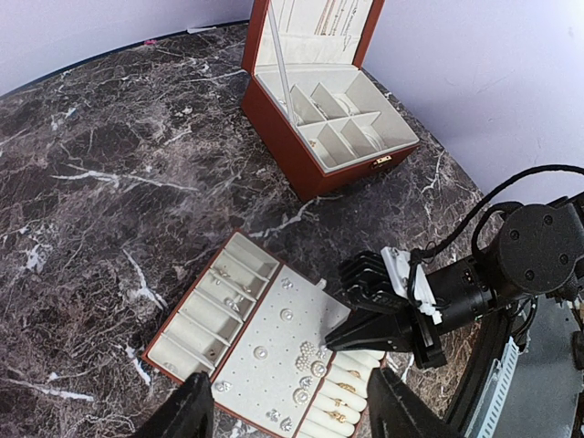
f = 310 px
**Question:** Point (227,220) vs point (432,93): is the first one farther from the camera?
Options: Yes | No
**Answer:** No

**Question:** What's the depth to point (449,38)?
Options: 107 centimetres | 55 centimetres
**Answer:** 55 centimetres

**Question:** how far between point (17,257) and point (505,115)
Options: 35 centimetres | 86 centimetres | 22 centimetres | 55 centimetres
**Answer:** 86 centimetres

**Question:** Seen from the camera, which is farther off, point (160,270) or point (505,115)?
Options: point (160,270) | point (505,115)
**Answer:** point (505,115)

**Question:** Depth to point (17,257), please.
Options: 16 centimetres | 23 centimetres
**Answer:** 23 centimetres

